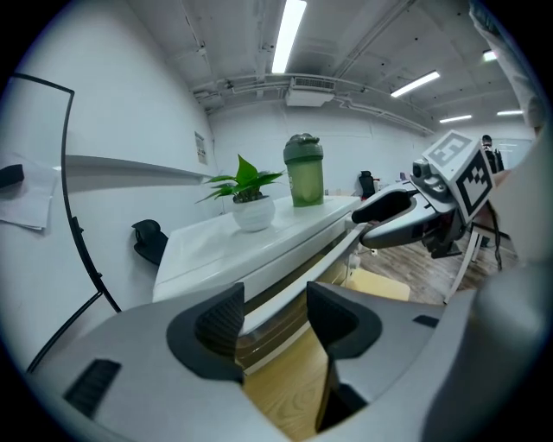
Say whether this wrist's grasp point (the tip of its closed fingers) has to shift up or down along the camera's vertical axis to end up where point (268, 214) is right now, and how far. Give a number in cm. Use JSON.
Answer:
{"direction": "up", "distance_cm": 5.8}

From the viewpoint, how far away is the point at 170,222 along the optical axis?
1232mm

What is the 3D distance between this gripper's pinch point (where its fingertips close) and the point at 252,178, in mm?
118

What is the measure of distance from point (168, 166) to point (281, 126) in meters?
2.618

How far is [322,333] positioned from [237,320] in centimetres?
5.7

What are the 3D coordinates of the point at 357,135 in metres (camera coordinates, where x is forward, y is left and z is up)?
(2.954, -2.315, 2.331)

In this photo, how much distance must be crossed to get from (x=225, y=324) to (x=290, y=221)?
0.165m

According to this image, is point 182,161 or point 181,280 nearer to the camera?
point 181,280

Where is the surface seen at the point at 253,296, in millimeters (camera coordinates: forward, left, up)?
(134, 25, -89)

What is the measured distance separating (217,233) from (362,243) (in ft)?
0.697

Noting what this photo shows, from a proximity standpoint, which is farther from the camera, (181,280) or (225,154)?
(225,154)

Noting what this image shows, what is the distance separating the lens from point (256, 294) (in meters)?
0.136

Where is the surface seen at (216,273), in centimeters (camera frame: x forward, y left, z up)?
(10.7, 5.3, -5.0)

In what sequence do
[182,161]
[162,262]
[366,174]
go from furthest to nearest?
[366,174]
[182,161]
[162,262]

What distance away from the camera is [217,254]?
5.48 inches

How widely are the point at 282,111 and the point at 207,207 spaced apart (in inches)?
110.24

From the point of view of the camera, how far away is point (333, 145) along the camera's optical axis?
2956mm

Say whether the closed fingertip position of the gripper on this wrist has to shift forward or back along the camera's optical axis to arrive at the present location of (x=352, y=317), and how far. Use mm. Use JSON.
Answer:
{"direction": "back", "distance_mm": 65}

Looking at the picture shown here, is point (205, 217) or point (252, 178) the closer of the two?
point (252, 178)

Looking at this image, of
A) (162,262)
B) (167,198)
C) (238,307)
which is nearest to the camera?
(238,307)

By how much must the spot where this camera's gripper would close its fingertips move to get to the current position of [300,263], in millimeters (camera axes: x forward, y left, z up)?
(61, -26, -9)

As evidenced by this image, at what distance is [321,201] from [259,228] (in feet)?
0.564

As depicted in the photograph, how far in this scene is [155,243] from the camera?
832 mm

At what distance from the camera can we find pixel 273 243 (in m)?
0.145

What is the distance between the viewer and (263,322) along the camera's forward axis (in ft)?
0.253

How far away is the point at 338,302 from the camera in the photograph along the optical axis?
5.7 cm

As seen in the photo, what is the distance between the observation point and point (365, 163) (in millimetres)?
3155
